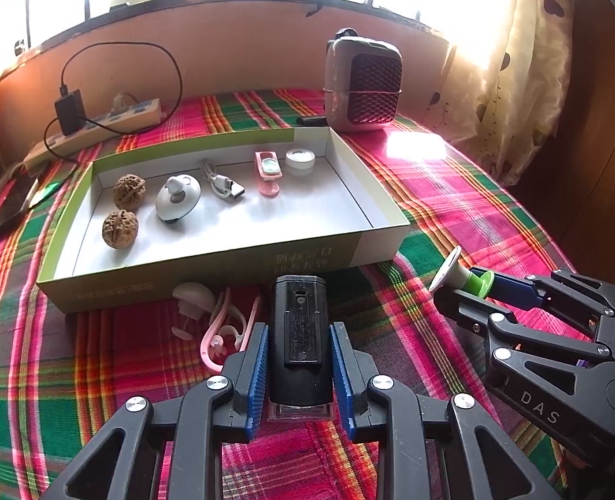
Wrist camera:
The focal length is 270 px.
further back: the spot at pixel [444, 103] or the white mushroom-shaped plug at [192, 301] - The spot at pixel [444, 103]
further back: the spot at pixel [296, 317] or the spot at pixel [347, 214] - The spot at pixel [347, 214]
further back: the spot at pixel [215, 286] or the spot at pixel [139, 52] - The spot at pixel [139, 52]
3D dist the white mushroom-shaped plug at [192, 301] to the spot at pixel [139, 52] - 488mm
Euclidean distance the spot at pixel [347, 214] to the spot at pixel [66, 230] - 224mm
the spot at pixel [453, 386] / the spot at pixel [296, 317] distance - 106mm
